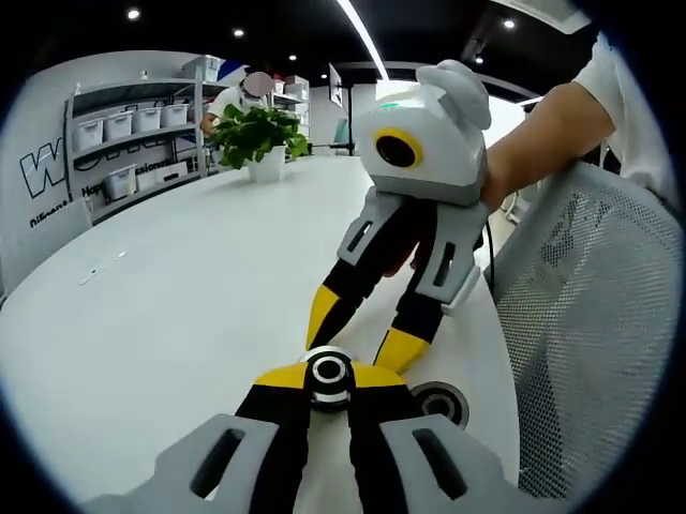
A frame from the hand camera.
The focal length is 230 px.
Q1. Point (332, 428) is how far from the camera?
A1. 0.106 m.

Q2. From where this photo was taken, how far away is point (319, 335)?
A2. 0.150 m.

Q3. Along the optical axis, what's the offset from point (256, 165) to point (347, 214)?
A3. -0.284 m.

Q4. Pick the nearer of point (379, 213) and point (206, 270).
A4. Point (379, 213).

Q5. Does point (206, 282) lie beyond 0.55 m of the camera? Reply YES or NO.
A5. NO.

